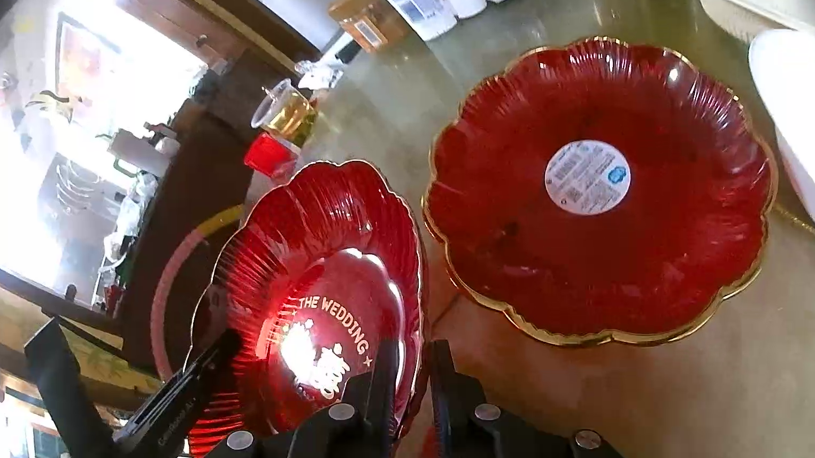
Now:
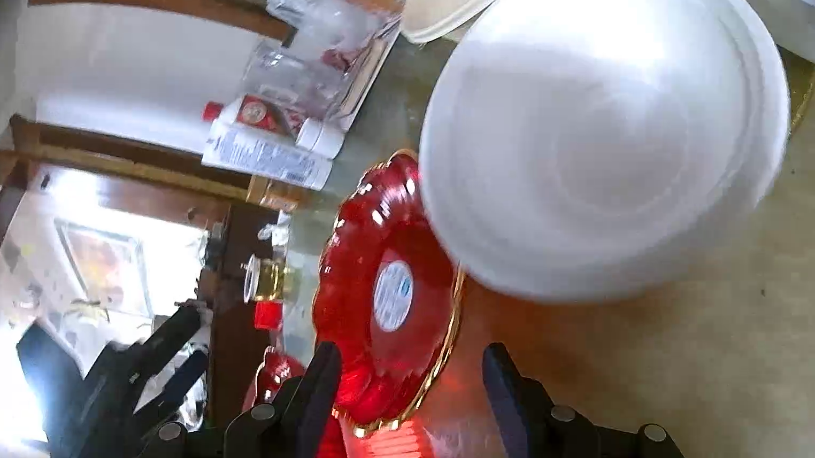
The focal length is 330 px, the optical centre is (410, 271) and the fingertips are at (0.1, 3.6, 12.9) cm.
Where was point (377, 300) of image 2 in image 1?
[553, 171]
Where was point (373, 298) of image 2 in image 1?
[543, 166]
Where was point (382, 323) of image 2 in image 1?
[561, 200]
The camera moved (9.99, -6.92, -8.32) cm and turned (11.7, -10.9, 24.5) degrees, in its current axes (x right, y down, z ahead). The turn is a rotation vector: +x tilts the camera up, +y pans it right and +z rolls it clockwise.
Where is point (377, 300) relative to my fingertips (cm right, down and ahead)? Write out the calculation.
Match in image 1: (553, 171)
Lens distortion: large, but it has little effect on this depth
With the camera's turn undone = (553, 171) rotated by (-11.7, 10.9, -24.5) degrees = (577, 169)
Disparity in x = 577 - 377 = 200 px
Pixels from centre = 577 - 410 = 167 px
Depth = (focal length * move right - pixels from centre * move ahead) / disparity = (330 * 9.99 - 167 * (-8.32)) / 200 = (3296.7 - (-1389.44)) / 200 = 4686.14 / 200 = 23.4 cm
Right of the camera = (x - centre x) * depth / focal length = (377 - 410) * 23.4 / 330 = -2.3 cm
Down from the camera = (y - centre y) * depth / focal length = (300 - 271) * 23.4 / 330 = 2.1 cm
Offset = (right, down, depth) - fingertips = (-2.3, 2.1, 23.4) - (0.1, 3.6, 12.9) = (-2.4, -1.5, 10.5) cm
Between the fingers? no
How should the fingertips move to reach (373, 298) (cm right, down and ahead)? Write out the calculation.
Match in image 1: (543, 166)
Lens distortion: large, but it has little effect on this depth
With the camera's turn undone = (543, 166) rotated by (-11.7, 10.9, -24.5) degrees = (565, 170)
Disparity in x = 565 - 373 = 192 px
Pixels from centre = 565 - 410 = 155 px
Depth = (focal length * move right - pixels from centre * move ahead) / disparity = (330 * 9.99 - 155 * (-8.32)) / 192 = (3296.7 - (-1289.6)) / 192 = 4586.3 / 192 = 23.9 cm
Right of the camera = (x - centre x) * depth / focal length = (373 - 410) * 23.9 / 330 = -2.7 cm
Down from the camera = (y - centre y) * depth / focal length = (298 - 271) * 23.9 / 330 = 2.0 cm
Offset = (right, down, depth) - fingertips = (-2.7, 2.0, 23.9) - (0.1, 3.6, 12.9) = (-2.8, -1.6, 11.0) cm
Between the fingers? no
